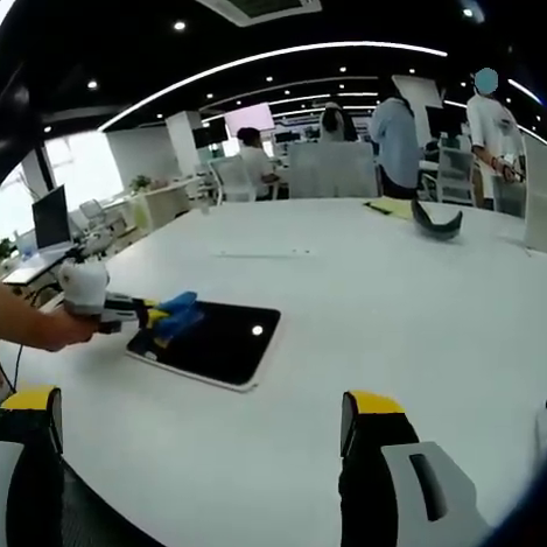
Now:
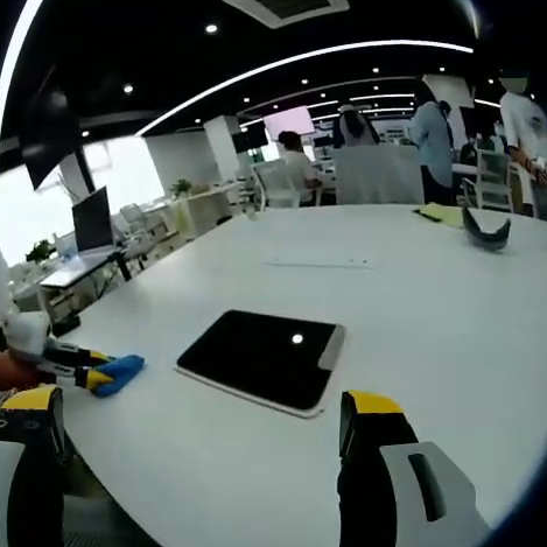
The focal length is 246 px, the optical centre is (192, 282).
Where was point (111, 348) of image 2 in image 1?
hidden
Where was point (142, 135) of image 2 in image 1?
[104, 131]
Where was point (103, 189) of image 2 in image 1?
[61, 187]
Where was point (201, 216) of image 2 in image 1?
[159, 211]
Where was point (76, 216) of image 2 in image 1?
[36, 213]
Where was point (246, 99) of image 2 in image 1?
[209, 95]
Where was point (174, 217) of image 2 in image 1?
[132, 212]
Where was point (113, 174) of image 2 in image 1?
[74, 169]
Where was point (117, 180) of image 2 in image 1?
[78, 175]
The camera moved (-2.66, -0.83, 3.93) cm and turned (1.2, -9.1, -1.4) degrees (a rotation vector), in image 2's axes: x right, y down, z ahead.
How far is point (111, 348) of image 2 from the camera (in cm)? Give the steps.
Match in image 1: hidden, so can't triangulate
Depth ≈ 48.6 cm
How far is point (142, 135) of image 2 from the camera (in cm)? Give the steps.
Match in image 1: (104, 131)
Lens distortion: too large to triangulate
Depth ≈ 491.9 cm
